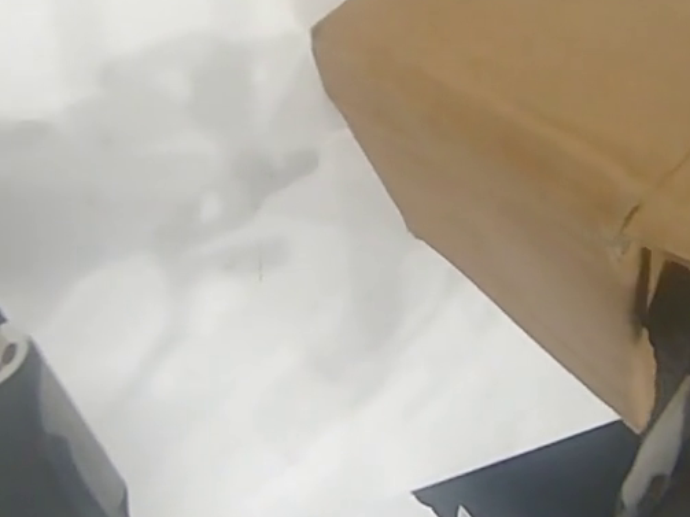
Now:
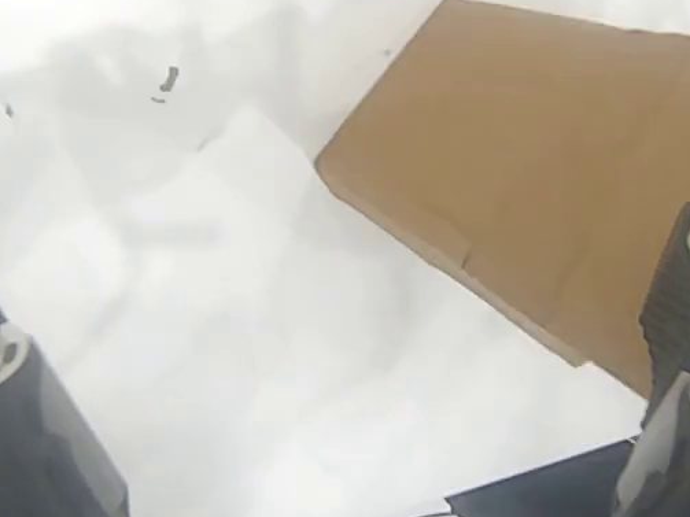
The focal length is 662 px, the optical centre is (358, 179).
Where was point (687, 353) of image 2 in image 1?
on the gripper
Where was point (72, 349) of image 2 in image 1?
out of view
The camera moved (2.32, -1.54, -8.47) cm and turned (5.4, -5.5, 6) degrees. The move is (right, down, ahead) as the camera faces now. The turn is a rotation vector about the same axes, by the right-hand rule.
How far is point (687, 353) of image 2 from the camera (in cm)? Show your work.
In image 1: it moves with the camera, so can't triangulate
Estimated depth ≈ 9.4 cm
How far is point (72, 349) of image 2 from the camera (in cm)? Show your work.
In image 1: out of view, so can't triangulate
Estimated depth ≈ 20.7 cm
